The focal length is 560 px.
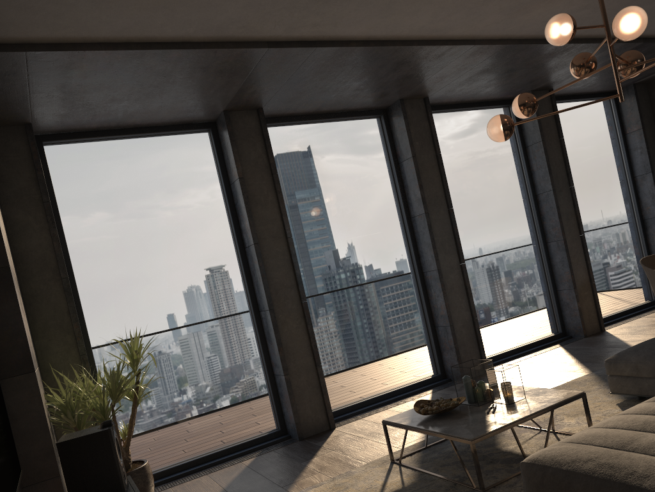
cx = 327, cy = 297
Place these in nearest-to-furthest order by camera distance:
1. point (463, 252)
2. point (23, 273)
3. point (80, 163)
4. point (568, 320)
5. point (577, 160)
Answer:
point (23, 273), point (80, 163), point (463, 252), point (568, 320), point (577, 160)

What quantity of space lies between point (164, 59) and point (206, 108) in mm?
1093

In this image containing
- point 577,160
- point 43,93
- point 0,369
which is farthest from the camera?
point 577,160

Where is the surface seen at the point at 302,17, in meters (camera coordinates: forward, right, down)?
(3.71, -0.17, -1.84)

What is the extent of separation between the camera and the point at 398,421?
3765mm

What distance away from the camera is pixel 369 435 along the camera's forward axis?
4740 mm

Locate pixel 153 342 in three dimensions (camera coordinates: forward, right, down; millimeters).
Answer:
(4859, -1494, 383)

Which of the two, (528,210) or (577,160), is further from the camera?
(577,160)

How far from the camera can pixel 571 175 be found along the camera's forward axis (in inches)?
271

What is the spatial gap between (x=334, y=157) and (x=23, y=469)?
3983 millimetres

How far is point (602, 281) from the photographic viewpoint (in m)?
7.40

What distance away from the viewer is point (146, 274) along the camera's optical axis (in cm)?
488

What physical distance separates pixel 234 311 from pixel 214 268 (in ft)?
1.41

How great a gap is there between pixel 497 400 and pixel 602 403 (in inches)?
41.6

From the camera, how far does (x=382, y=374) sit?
19.1ft

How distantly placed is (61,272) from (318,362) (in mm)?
2287

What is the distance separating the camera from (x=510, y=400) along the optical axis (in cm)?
356

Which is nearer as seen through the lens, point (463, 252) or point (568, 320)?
point (463, 252)

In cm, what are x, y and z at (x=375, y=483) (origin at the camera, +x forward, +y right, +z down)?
(355, 30, 117)

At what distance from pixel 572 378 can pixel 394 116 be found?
124 inches

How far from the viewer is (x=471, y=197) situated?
21.5 ft

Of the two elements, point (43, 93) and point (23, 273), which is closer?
point (43, 93)

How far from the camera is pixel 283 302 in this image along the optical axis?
5.12m
